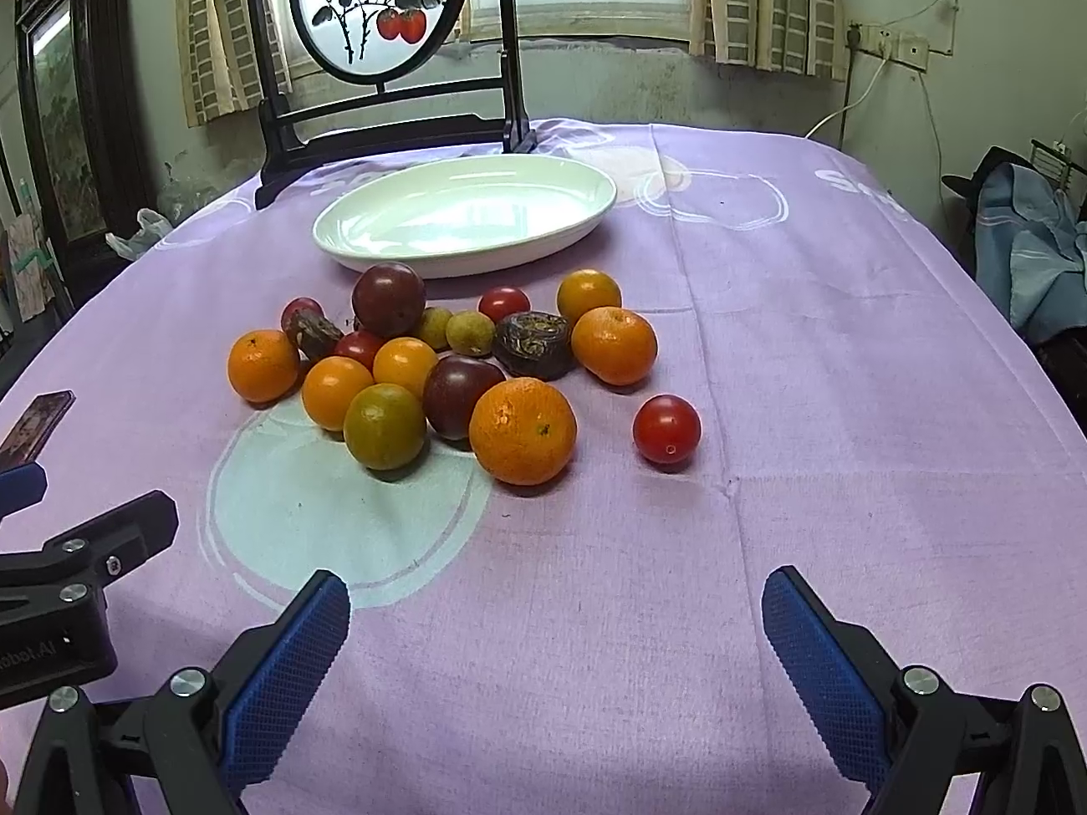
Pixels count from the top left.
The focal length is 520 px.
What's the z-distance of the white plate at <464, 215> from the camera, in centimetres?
43.4
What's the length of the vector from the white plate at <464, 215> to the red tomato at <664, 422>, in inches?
12.5
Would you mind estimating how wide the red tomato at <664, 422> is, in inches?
1.2
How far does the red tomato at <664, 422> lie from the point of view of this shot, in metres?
0.215
